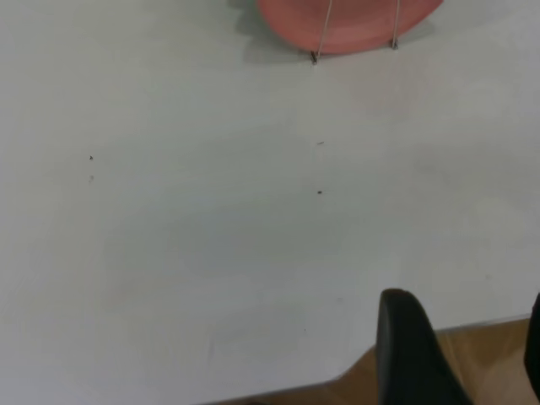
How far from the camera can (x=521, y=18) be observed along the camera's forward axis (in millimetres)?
545

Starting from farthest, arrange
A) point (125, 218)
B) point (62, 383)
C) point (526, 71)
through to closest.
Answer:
point (526, 71) → point (125, 218) → point (62, 383)

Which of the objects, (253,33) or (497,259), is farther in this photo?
(253,33)

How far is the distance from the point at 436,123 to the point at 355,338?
0.725 feet

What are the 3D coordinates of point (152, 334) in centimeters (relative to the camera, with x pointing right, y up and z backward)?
(-9.8, -10.0, -41.3)

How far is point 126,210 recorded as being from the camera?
0.460 meters

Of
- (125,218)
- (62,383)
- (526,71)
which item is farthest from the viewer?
(526,71)

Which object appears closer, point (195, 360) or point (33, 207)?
point (195, 360)

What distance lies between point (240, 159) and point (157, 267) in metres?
0.125

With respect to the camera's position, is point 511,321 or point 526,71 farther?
point 526,71

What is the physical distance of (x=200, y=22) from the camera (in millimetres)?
549

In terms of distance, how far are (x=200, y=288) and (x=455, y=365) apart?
0.693ft

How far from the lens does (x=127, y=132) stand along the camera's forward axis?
0.494 metres

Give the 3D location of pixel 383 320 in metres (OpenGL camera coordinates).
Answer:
(0.024, -0.025, -0.116)

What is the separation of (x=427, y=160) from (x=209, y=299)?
0.233 meters

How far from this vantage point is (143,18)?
1.813ft

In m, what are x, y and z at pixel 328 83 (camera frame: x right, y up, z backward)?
(0.052, 0.124, -0.515)

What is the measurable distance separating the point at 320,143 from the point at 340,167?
3.2 centimetres

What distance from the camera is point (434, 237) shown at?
44.5 cm

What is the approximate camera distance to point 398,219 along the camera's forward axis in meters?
0.452

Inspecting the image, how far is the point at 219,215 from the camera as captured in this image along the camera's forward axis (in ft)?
1.494

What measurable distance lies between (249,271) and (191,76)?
0.703 feet

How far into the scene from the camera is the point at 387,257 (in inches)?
17.21
